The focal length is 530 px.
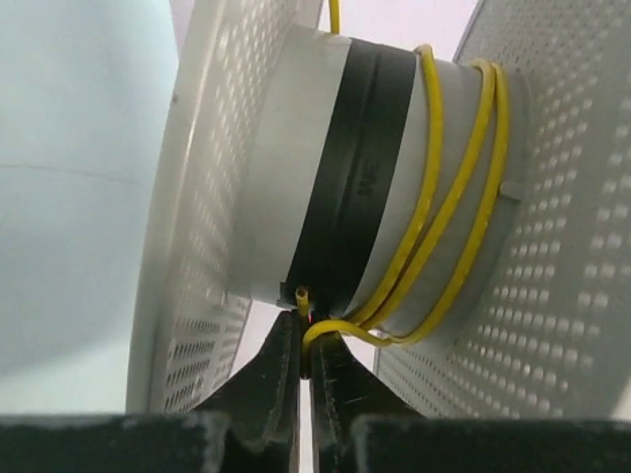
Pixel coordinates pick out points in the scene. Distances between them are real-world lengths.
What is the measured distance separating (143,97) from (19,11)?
11.1 centimetres

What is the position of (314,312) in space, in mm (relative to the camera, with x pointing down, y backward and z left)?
(20, -140, 0)

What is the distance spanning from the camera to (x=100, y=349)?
0.27 metres

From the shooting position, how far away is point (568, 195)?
111 mm

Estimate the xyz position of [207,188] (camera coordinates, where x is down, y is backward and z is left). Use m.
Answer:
(-0.009, -0.100, 0.020)

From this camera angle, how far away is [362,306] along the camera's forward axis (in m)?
0.14

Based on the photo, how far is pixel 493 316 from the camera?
126mm

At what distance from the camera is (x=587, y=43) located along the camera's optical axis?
0.12 m

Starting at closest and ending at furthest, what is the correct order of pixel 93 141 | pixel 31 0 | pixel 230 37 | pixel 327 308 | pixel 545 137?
1. pixel 230 37
2. pixel 545 137
3. pixel 327 308
4. pixel 31 0
5. pixel 93 141

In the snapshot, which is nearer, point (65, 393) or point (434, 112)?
point (434, 112)

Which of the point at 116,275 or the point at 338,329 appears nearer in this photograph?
the point at 338,329

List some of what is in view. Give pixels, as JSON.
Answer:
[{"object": "yellow cable", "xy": [431, 135]}]

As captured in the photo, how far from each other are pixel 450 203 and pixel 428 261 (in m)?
0.02

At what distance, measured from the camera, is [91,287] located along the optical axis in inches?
10.78

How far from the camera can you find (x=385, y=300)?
0.455 feet

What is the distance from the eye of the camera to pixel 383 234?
0.14m

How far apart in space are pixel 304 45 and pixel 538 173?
6.9 cm
